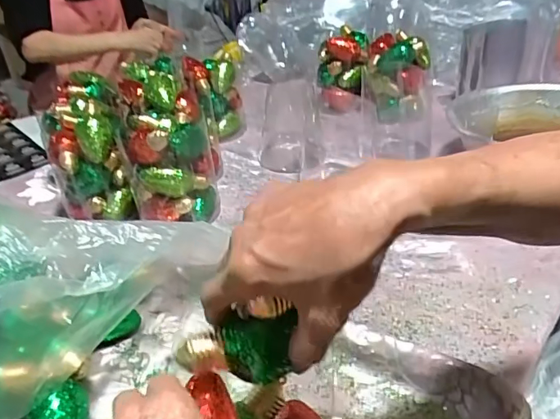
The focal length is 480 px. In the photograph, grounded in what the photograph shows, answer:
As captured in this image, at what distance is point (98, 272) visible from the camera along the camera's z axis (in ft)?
1.42

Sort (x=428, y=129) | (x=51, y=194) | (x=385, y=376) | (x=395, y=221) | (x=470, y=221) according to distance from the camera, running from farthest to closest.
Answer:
1. (x=428, y=129)
2. (x=51, y=194)
3. (x=385, y=376)
4. (x=470, y=221)
5. (x=395, y=221)

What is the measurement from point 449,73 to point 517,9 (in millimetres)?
335

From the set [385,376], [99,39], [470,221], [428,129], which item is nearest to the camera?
[470,221]

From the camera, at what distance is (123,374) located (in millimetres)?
513

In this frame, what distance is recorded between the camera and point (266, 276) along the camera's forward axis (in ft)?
0.80

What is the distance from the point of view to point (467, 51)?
42.70 inches

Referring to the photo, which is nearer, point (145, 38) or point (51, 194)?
point (51, 194)

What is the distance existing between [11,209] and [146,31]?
784 mm

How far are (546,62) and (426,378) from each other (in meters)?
1.01

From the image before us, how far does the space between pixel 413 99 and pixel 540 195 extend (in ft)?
2.57

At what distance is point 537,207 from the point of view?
10.41 inches

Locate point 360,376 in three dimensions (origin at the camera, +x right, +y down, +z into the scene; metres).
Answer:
(0.079, 0.162, 0.472)

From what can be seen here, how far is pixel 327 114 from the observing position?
42.78 inches

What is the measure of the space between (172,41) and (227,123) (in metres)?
0.70

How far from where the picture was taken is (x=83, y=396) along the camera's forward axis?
17.44 inches

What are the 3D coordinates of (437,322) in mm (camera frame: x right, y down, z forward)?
(171, 122, 527)

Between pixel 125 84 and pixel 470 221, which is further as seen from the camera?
pixel 125 84

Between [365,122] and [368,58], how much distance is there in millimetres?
136

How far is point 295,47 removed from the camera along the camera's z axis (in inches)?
51.91

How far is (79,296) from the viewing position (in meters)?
0.41

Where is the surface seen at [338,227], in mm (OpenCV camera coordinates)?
(28, 9, 235)

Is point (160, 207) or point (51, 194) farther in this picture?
point (51, 194)
